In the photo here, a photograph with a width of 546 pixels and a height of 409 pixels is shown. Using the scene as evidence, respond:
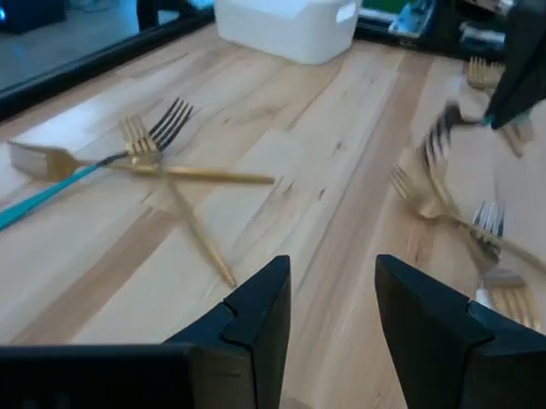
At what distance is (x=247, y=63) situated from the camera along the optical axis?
50.2 cm

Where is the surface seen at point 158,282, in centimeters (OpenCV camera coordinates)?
(-7.1, 4.9, 23.5)

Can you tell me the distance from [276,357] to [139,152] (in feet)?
0.911

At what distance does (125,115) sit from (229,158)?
0.130 metres

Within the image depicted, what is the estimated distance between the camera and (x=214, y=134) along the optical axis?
1.197 feet

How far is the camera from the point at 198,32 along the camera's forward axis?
1.905 feet

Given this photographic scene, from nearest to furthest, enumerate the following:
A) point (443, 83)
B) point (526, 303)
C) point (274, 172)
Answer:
point (526, 303) → point (274, 172) → point (443, 83)

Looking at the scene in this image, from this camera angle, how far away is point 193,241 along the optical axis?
0.856 ft

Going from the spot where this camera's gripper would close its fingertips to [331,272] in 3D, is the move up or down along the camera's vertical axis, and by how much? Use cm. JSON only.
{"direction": "down", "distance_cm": 2.5}

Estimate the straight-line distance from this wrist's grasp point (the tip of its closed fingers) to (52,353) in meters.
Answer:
0.082

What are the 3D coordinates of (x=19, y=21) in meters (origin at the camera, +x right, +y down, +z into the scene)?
(-1.817, -1.324, 2.790)

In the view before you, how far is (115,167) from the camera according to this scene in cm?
31.9

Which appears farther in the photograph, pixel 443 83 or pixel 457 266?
pixel 443 83

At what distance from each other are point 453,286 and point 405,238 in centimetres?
4.9

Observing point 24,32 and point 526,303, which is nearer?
point 526,303

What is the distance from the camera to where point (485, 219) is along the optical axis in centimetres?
28.6

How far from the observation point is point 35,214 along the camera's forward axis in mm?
277

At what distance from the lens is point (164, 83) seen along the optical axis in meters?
0.443

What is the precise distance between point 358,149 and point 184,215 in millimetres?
178

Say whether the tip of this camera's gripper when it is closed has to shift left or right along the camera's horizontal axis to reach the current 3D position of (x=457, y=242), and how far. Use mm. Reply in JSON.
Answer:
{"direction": "right", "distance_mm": 120}

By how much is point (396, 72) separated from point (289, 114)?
0.204m

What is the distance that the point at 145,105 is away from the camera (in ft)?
1.325

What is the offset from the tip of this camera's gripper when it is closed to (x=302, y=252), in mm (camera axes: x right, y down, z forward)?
(2, 13, 148)

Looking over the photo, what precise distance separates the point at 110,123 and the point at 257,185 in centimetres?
17.3

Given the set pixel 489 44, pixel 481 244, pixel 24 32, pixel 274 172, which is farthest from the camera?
pixel 24 32

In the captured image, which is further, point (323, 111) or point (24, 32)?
point (24, 32)

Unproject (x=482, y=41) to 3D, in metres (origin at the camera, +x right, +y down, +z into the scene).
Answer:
(0.324, -0.253, 0.545)
